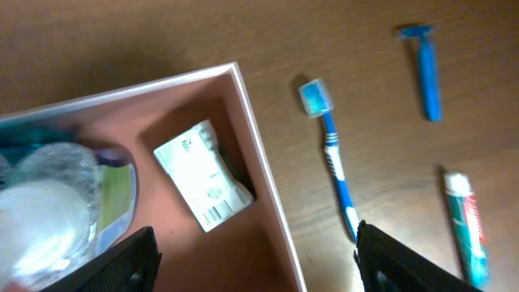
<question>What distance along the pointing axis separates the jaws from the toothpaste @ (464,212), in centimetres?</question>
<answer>17.1</answer>
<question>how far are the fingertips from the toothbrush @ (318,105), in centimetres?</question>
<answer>20.6</answer>
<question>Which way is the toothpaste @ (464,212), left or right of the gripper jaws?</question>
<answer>right</answer>
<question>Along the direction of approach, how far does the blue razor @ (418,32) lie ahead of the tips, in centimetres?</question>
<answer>26.8</answer>
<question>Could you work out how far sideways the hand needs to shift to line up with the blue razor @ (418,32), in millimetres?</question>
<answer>right: 188</answer>
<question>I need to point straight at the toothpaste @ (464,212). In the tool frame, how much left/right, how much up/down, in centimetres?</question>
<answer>right: 24.0, then down: 13.2</answer>
